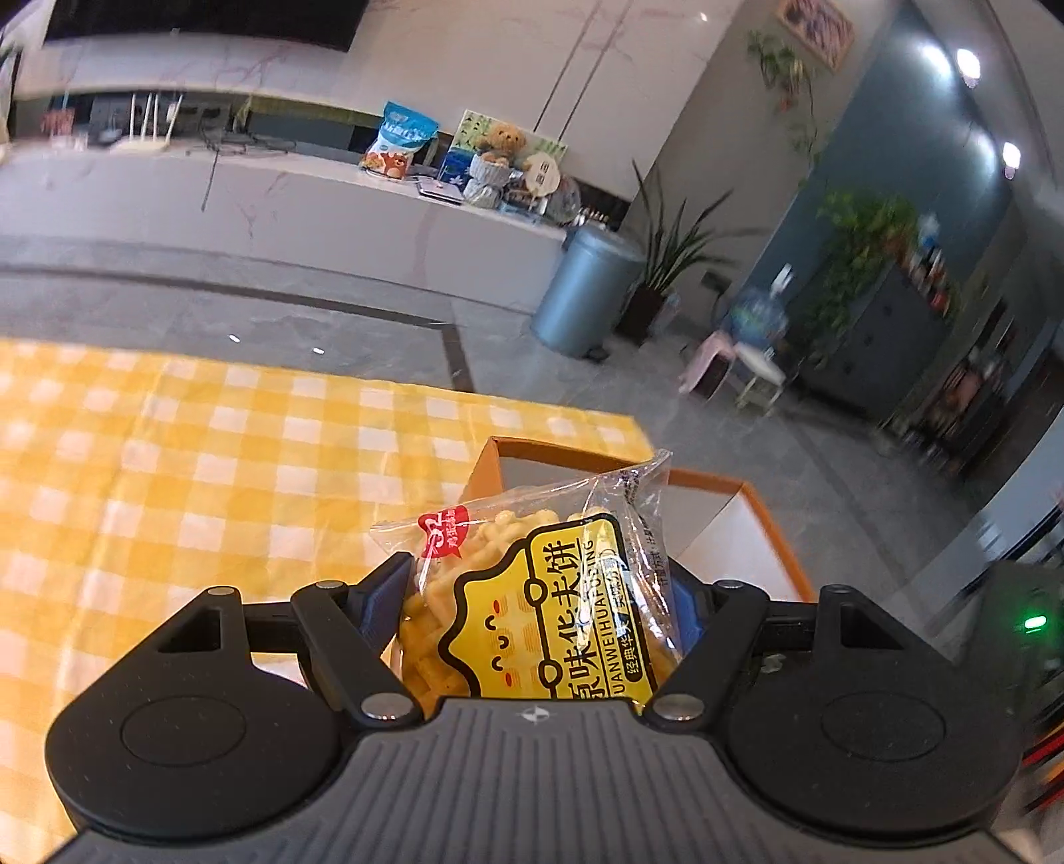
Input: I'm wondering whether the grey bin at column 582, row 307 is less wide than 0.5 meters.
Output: Yes
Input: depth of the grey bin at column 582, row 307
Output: 1.51 meters from the camera.
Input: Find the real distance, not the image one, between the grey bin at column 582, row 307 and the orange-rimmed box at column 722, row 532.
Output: Straight line: 1.25 meters.
